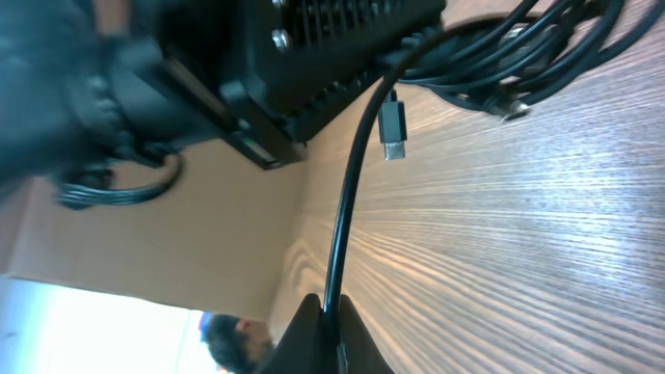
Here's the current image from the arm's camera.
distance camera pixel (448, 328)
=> Approx. 25.2 centimetres
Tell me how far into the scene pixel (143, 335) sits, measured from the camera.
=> Approx. 217.4 centimetres
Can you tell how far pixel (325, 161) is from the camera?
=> Approx. 70.8 centimetres
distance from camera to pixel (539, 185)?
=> Approx. 20.8 centimetres
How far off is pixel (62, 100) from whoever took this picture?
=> Approx. 14.1 centimetres
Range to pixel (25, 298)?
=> Approx. 205.7 centimetres
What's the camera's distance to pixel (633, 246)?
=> Approx. 15.4 centimetres
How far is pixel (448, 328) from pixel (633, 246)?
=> Approx. 13.6 centimetres
